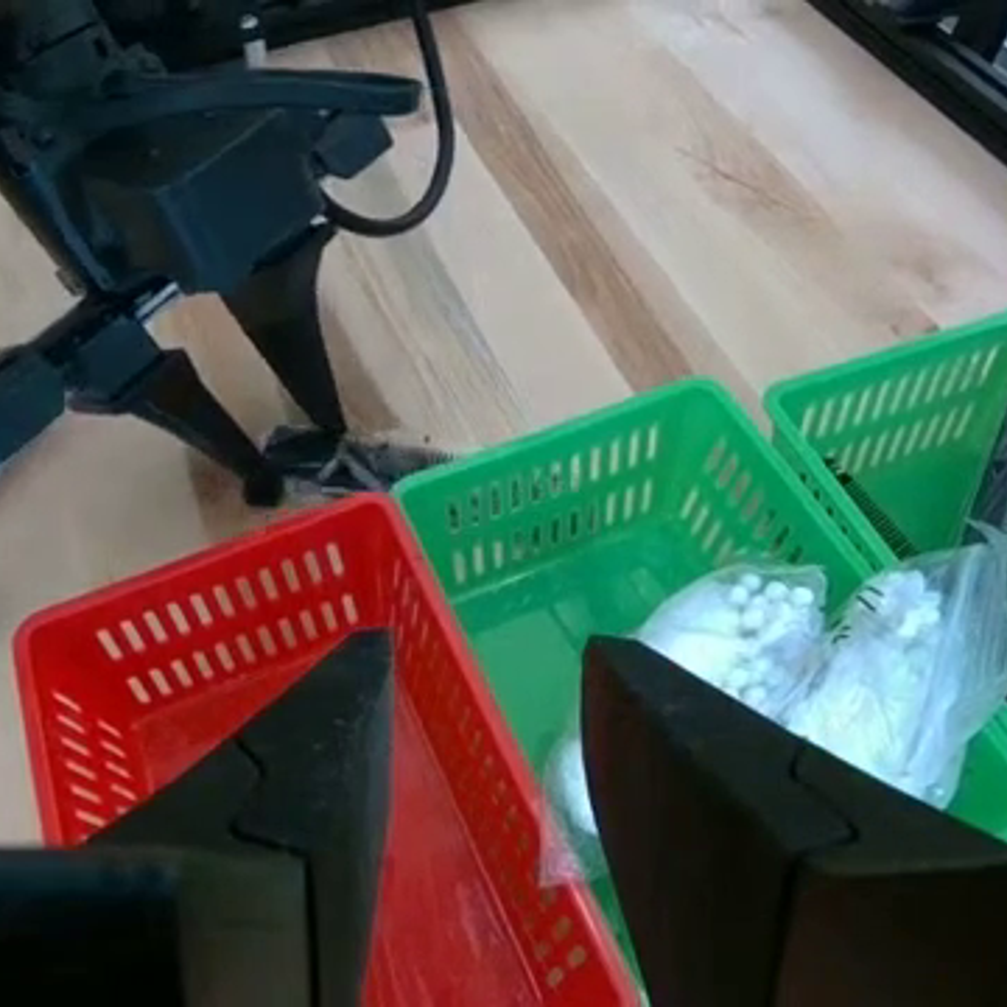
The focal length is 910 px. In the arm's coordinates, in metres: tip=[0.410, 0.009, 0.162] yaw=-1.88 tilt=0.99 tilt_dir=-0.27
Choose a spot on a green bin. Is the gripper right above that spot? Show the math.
Green bin: at (625, 518)
Spot straight below the gripper: (481, 945)
Error right in the picture ≈ 0.057 m
Error up in the picture ≈ 0.133 m
Picture right, in the arm's axes = (cos(yaw), sin(yaw)) = (cos(-1.88), sin(-1.88)) = (-0.304, -0.953)
Picture up, in the arm's axes = (-sin(yaw), cos(yaw)) = (0.953, -0.304)
Move = error right · picture right + error up · picture up = 0.057 · (-0.304, -0.953) + 0.133 · (0.953, -0.304) = (0.109, -0.095) m
New position = tip + move = (0.410, 0.009) + (0.109, -0.095) = (0.519, -0.086) m
Length of the move = √(0.109² + (-0.095)²) = 0.145 m
Lined up (within 0.02 m)? 0.145 ≥ 0.02, so no
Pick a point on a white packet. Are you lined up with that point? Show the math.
White packet: at (737, 630)
Spot straight below the gripper: (481, 945)
Error right in the picture ≈ 0.061 m
Error up in the picture ≈ 0.050 m
Picture right, in the arm's axes = (cos(yaw), sin(yaw)) = (cos(-1.88), sin(-1.88)) = (-0.304, -0.953)
Picture up, in the arm's axes = (-sin(yaw), cos(yaw)) = (0.953, -0.304)
Move = error right · picture right + error up · picture up = 0.061 · (-0.304, -0.953) + 0.050 · (0.953, -0.304) = (0.029, -0.073) m
New position = tip + move = (0.410, 0.009) + (0.029, -0.073) = (0.439, -0.064) m
Length of the move = √(0.029² + (-0.073)²) = 0.079 m
Lined up (within 0.02 m)? 0.079 ≥ 0.02, so no
